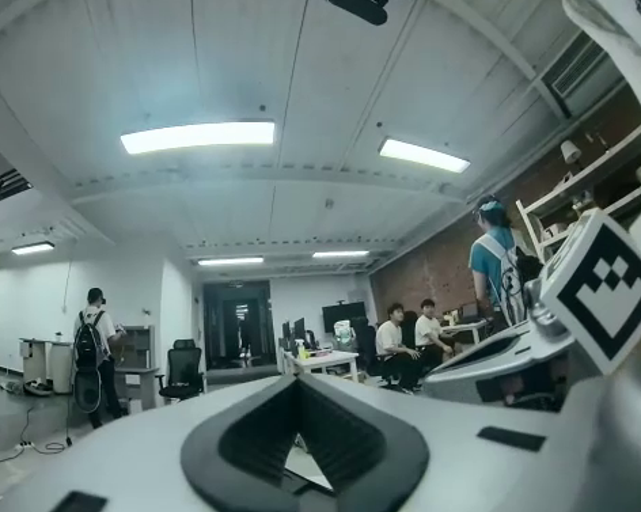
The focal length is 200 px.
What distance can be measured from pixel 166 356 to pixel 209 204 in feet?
7.50

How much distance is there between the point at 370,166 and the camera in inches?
96.75

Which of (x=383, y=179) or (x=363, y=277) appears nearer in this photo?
(x=383, y=179)

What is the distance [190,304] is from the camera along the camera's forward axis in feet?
11.68

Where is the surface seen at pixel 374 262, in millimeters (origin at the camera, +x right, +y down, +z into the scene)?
(1436, 174, 5452)

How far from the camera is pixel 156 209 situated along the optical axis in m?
2.28

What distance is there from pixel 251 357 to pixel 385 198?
4219 millimetres

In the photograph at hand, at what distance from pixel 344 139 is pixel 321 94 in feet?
1.90

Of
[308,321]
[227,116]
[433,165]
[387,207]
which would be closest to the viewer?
[227,116]

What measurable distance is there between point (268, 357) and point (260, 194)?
3.59 meters

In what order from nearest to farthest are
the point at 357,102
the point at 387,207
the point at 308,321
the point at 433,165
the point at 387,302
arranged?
the point at 357,102, the point at 433,165, the point at 387,207, the point at 308,321, the point at 387,302

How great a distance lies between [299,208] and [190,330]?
313.5cm

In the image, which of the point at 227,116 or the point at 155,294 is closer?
the point at 227,116

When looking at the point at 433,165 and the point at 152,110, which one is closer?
the point at 152,110

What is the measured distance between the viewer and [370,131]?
1.95 meters

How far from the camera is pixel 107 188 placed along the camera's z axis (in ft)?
4.94

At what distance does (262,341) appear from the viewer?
4.33 metres

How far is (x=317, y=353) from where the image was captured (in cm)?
235.1

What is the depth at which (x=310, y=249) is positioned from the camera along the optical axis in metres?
4.21

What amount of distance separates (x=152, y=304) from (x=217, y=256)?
155.1 cm

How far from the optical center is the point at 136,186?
5.323 feet

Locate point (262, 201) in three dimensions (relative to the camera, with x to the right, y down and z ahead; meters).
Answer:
(-0.794, -0.773, 2.748)

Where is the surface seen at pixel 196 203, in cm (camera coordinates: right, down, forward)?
(-165.6, -74.5, 242.0)
